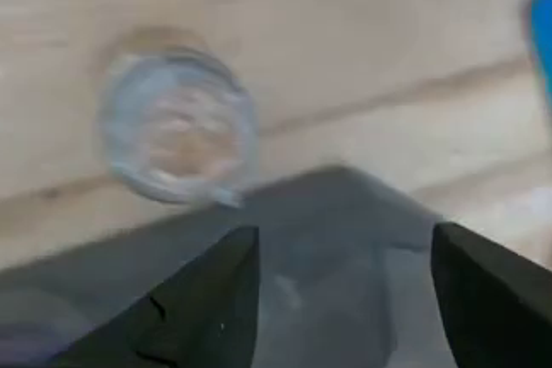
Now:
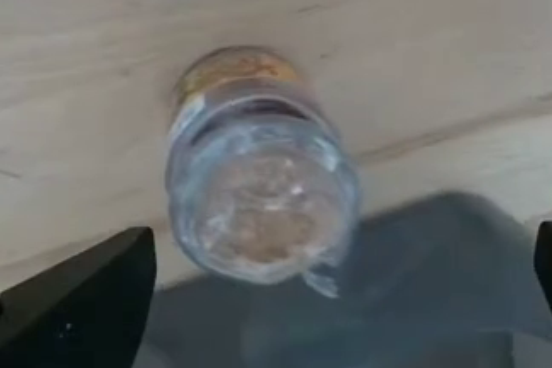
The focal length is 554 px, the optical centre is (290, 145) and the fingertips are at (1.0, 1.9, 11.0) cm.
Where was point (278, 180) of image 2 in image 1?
[195, 107]
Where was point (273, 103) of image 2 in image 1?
[191, 57]
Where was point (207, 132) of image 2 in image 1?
[138, 75]
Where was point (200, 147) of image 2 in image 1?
[133, 87]
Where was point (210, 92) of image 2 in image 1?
[139, 54]
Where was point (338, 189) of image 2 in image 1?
[239, 123]
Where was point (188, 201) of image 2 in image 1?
[122, 133]
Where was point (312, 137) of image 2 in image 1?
[222, 81]
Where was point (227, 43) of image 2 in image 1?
[150, 25]
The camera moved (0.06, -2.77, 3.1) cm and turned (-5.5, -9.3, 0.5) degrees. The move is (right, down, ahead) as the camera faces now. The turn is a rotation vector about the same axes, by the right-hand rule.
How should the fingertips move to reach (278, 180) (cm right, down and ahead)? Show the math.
In image 1: (195, 107)
Lens distortion: small
With the camera's turn undone = (195, 107) rotated by (5.5, 9.3, -0.5) degrees = (285, 54)
Shift in y = 54 - 180 = -126 px
Pixels from centre = 54 - 145 = -91 px
Depth = (focal length * move down - pixels from centre * move ahead) / shift = (554 * (-2.77) - (-91) * 3.1) / (-126) = (-1534.58 - (-282.1)) / (-126) = -1252.48 / (-126) = 9.9 cm
Right of the camera = (x - centre x) * depth / focal length = (278 - 290) * 9.9 / 554 = -0.2 cm
Down from the camera = (y - centre y) * depth / focal length = (180 - 145) * 9.9 / 554 = 0.6 cm
From the fingertips = (right, down, depth) - fingertips = (-0.2, 0.6, 9.9) - (1.0, 1.9, 11.0) = (-1.2, -1.3, -1.1) cm
Is that point where the fingertips would close? maybe
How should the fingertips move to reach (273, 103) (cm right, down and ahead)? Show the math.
In image 1: (191, 57)
Lens distortion: small
With the camera's turn undone = (191, 57) rotated by (5.5, 9.3, -0.5) degrees = (280, 4)
Shift in y = 4 - 103 = -99 px
Pixels from centre = 4 - 145 = -141 px
Depth = (focal length * move down - pixels from centre * move ahead) / shift = (554 * (-2.77) - (-141) * 3.1) / (-99) = (-1534.58 - (-437.1)) / (-99) = -1097.48 / (-99) = 11.1 cm
Right of the camera = (x - centre x) * depth / focal length = (273 - 290) * 11.1 / 554 = -0.3 cm
Down from the camera = (y - centre y) * depth / focal length = (103 - 145) * 11.1 / 554 = -0.8 cm
From the fingertips = (right, down, depth) - fingertips = (-0.3, -0.8, 11.1) - (1.0, 1.9, 11.0) = (-1.3, -2.7, 0.1) cm
Is that point where the fingertips would close? no
